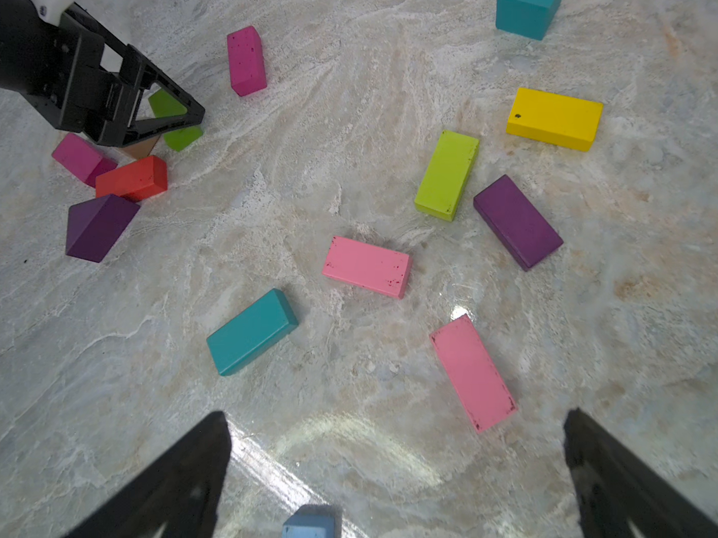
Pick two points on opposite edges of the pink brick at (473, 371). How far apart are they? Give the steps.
Actual size ≈ 2.9 cm
Endpoints: (451, 383), (493, 361)
Apparent size = √((493 − 451)² + (383 − 361)²) = 47 px
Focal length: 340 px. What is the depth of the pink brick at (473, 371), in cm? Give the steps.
Depth = focal length × actual size / apparent size = 340 × 2.9 / 47 = 21.0 cm
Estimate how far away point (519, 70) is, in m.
0.282
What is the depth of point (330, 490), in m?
0.222
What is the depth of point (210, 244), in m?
0.288
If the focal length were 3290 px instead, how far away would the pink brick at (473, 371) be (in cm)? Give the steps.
Depth = focal length × actual size / apparent size = 3290 × 2.9 / 47 = 203.0 cm
